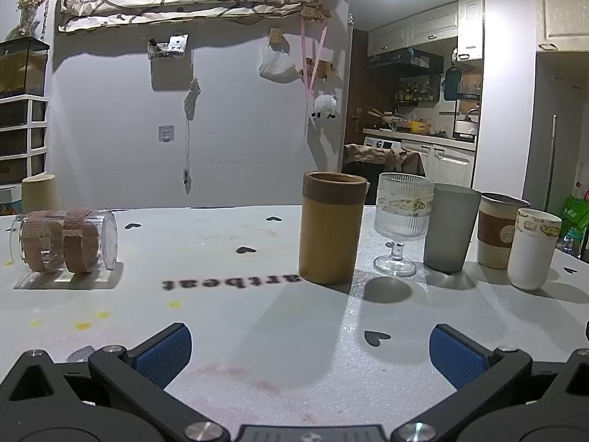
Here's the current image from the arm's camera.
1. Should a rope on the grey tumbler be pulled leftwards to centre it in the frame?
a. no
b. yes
b
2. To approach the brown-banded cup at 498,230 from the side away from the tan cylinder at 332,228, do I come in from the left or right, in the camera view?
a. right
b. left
a
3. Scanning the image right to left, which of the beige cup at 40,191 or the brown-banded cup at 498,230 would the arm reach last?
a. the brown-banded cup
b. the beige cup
b
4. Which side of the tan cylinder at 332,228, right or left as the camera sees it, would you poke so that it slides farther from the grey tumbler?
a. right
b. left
a
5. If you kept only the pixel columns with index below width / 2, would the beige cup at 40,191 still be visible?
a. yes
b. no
a
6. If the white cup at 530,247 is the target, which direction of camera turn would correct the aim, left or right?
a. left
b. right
b
